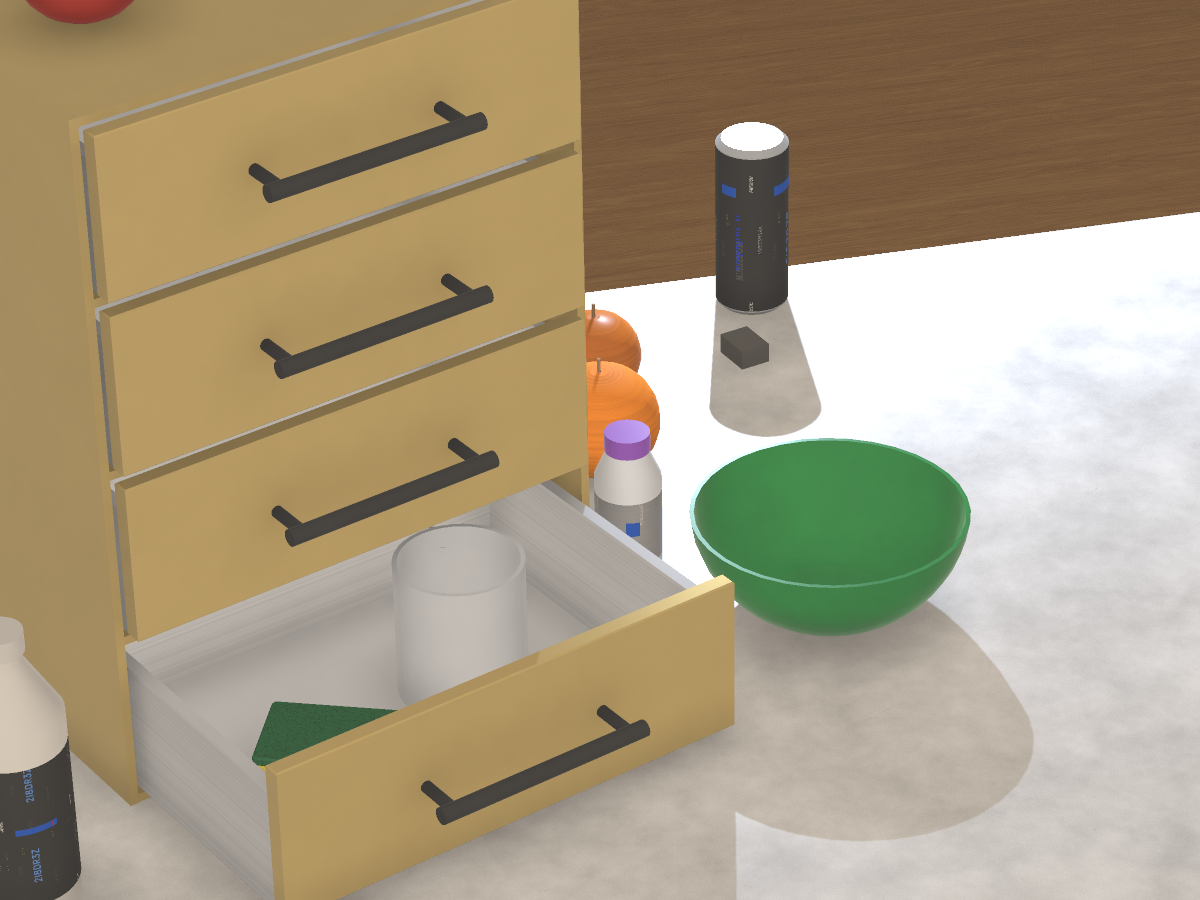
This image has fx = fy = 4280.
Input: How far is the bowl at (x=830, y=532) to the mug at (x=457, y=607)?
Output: 0.32 meters
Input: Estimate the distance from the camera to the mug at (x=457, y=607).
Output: 2.62 meters
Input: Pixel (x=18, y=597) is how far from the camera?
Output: 2.65 meters
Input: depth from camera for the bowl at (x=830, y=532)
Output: 2.83 meters
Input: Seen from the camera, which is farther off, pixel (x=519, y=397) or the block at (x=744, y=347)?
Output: the block at (x=744, y=347)
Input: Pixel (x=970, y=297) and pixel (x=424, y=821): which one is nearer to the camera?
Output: pixel (x=424, y=821)
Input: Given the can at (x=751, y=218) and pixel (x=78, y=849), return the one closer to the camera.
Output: pixel (x=78, y=849)
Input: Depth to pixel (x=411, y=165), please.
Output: 2.51 meters
